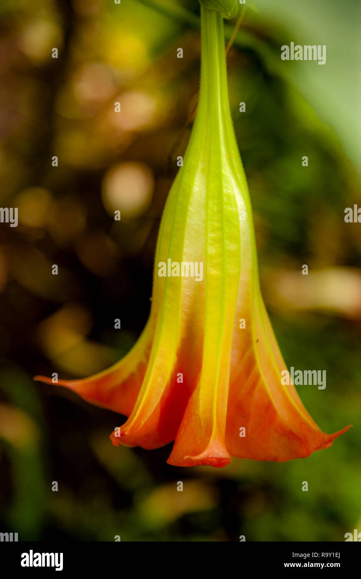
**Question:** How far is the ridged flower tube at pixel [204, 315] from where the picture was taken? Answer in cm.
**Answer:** Approximately 25.5 cm.

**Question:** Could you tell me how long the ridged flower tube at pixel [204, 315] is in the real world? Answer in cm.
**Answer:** Approximately 20.0 cm.

